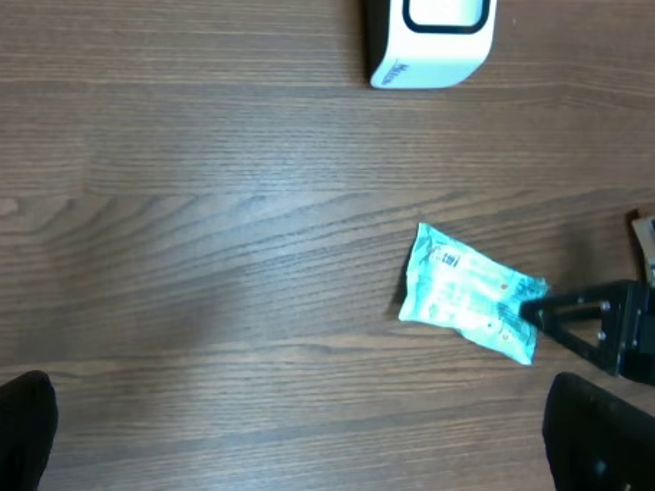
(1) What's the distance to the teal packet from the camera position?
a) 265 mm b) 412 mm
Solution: b
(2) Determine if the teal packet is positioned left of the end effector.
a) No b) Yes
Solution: a
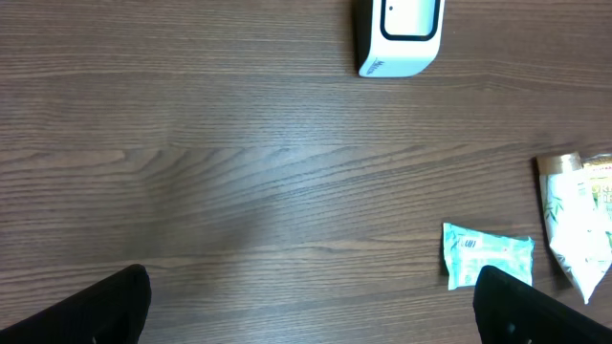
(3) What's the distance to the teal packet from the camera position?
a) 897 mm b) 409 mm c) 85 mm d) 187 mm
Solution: b
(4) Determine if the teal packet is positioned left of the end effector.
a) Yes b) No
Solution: b
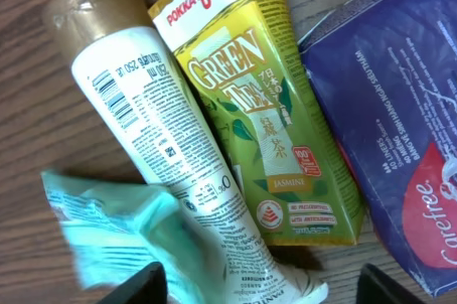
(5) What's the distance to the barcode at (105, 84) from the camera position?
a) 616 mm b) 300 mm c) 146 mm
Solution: c
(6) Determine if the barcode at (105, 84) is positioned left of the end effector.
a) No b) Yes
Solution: b
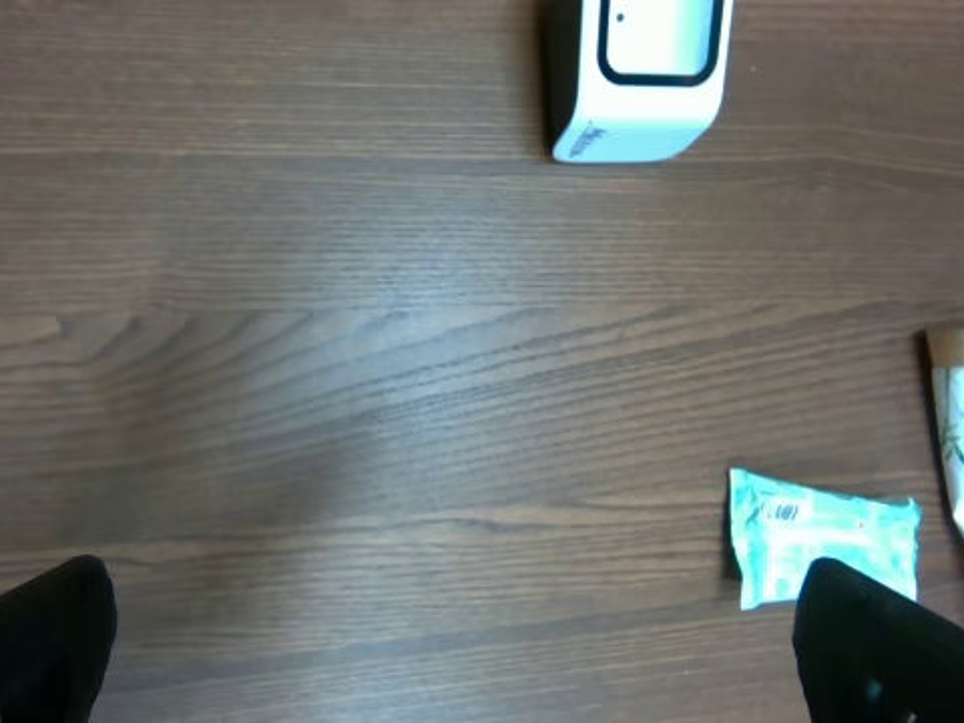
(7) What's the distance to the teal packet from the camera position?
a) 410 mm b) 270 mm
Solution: a
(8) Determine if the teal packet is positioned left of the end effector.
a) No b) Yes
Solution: a
